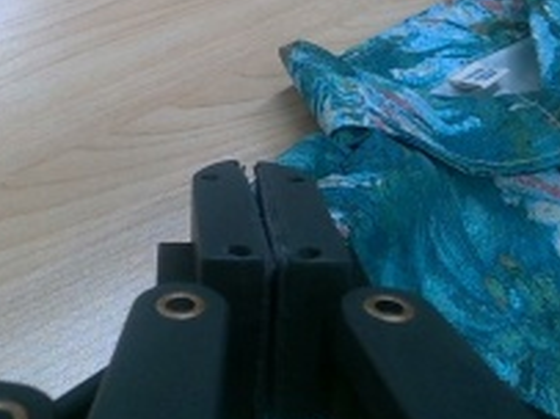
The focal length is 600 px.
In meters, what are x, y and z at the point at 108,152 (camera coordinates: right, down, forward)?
(-0.054, -0.018, 0.181)

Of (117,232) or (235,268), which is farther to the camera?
(117,232)

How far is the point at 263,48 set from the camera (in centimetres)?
22.3

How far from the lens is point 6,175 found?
168mm

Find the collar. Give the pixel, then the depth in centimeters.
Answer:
[464, 92], 22.1 centimeters

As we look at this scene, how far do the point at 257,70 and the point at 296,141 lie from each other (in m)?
0.036

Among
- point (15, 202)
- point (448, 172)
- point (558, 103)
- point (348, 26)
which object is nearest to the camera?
point (15, 202)

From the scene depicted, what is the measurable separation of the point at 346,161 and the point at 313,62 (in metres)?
0.040

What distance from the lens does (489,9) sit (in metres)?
0.252

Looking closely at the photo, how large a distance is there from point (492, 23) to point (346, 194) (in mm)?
123

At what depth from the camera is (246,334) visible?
3.22 inches

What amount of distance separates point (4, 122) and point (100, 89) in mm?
34

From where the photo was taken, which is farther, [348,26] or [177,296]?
[348,26]

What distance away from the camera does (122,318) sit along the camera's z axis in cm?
15.2

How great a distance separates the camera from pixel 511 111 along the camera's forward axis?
0.683 ft

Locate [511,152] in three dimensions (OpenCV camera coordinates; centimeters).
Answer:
(7.1, -1.8, 19.8)

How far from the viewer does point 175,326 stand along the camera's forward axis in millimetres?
69

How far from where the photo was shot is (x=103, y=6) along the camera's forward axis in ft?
0.719
